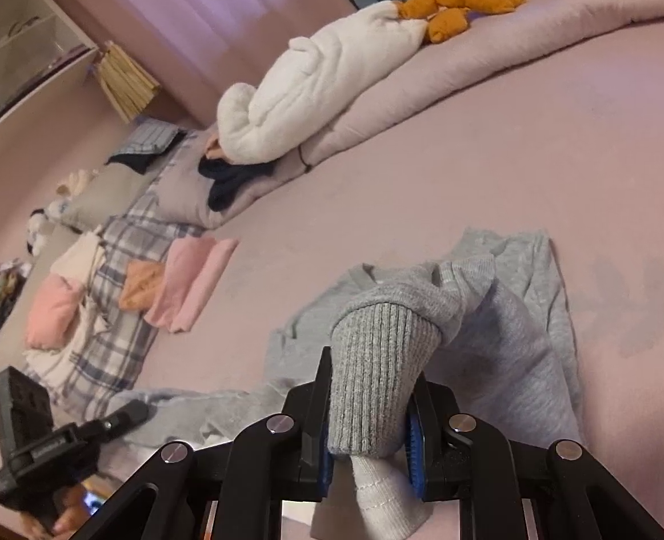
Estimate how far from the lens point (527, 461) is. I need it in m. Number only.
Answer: 0.063
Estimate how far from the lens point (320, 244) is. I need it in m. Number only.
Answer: 0.564
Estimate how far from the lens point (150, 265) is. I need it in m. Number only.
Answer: 0.917
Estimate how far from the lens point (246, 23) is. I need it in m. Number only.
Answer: 1.234
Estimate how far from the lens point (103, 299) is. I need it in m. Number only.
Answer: 0.866
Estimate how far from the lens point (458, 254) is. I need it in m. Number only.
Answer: 0.347
